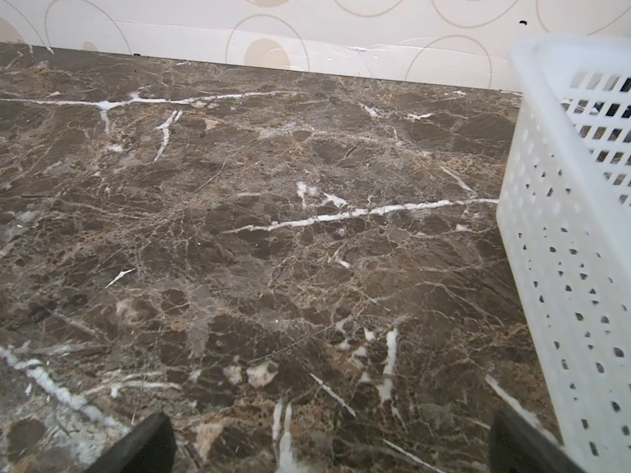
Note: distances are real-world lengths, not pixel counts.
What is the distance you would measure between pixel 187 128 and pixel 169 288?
0.16 m

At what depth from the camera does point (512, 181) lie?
0.663 feet

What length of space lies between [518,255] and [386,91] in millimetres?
226

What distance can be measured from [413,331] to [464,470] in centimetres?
6.7

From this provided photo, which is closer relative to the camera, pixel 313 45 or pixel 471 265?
pixel 471 265

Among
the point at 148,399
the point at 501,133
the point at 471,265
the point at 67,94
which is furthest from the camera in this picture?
the point at 67,94

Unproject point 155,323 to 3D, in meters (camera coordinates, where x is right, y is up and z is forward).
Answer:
(-0.092, -0.047, 0.192)

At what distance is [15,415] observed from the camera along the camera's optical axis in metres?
0.16

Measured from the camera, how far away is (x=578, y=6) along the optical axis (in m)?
0.33

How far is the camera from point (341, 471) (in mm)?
149

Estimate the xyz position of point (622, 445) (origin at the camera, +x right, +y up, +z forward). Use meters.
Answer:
(0.109, -0.069, 0.108)

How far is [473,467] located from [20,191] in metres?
0.34

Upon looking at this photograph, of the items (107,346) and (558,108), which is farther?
(107,346)

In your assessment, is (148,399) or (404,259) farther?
(404,259)

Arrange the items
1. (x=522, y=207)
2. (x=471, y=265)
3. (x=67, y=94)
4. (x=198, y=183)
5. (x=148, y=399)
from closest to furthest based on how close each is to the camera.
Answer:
(x=148, y=399), (x=522, y=207), (x=471, y=265), (x=198, y=183), (x=67, y=94)

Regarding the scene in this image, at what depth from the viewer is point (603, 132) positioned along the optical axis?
210 millimetres

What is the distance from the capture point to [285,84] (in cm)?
35.4

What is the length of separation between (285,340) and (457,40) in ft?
1.20

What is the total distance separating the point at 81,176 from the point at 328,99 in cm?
22.8

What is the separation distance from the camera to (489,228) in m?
0.24

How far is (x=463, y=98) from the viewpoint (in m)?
0.34

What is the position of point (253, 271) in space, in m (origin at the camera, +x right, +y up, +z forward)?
(-0.039, -0.022, 0.213)

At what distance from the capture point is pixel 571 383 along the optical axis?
13.9 centimetres
